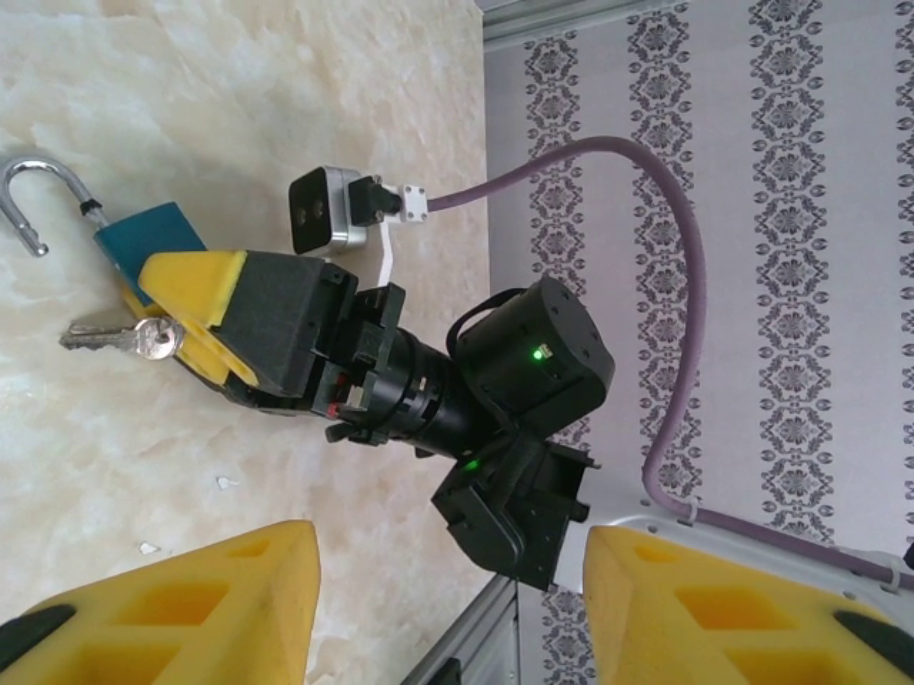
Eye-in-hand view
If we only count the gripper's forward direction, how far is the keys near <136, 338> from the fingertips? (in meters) 0.147 meters
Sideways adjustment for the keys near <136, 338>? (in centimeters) 13.6 centimeters left
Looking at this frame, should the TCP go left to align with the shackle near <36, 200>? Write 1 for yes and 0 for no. 1
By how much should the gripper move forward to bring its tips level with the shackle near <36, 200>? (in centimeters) 15.3 centimeters
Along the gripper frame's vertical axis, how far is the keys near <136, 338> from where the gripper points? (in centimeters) 3.0 centimeters down
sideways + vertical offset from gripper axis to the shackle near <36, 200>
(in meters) 0.165 meters left and 0.028 meters up
